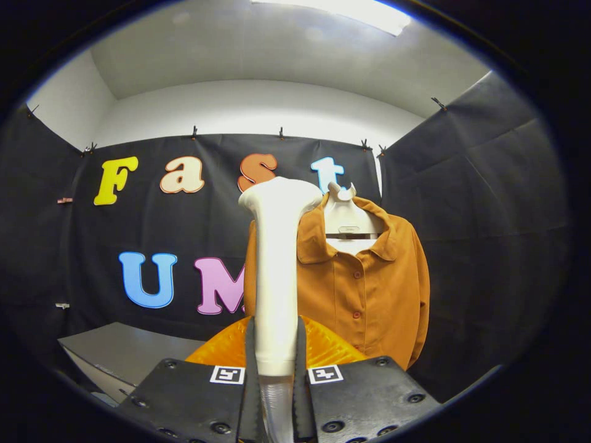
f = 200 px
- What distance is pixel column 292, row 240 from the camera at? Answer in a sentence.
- The distance from the camera to pixel column 292, row 240 is 14.2 centimetres.
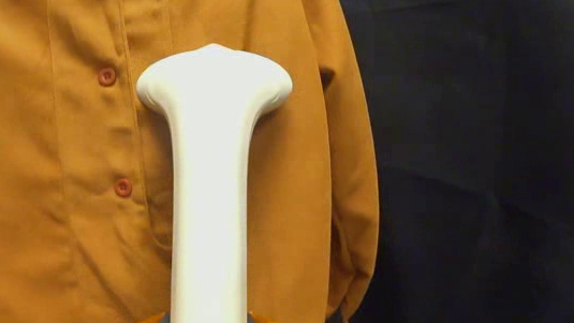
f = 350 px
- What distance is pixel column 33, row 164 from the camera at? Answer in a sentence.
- The distance from the camera to pixel column 33, row 164 is 22.2 centimetres.
